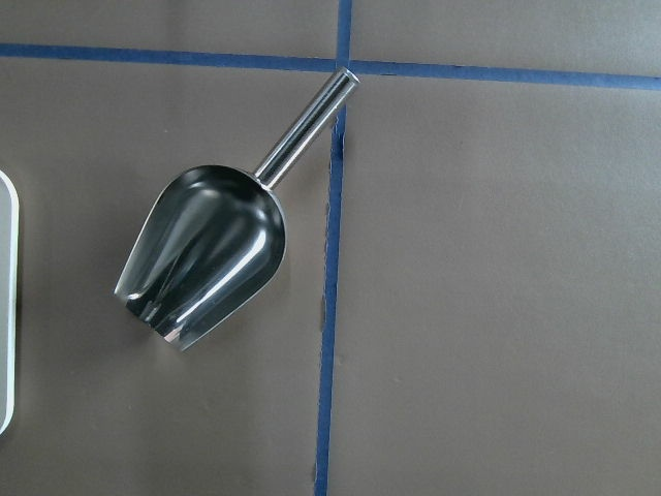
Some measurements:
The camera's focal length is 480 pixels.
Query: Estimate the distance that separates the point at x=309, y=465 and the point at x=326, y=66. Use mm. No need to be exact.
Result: 315 millimeters
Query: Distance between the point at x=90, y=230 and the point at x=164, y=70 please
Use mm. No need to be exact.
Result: 137 millimeters
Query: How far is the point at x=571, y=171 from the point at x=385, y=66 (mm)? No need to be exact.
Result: 167 millimeters
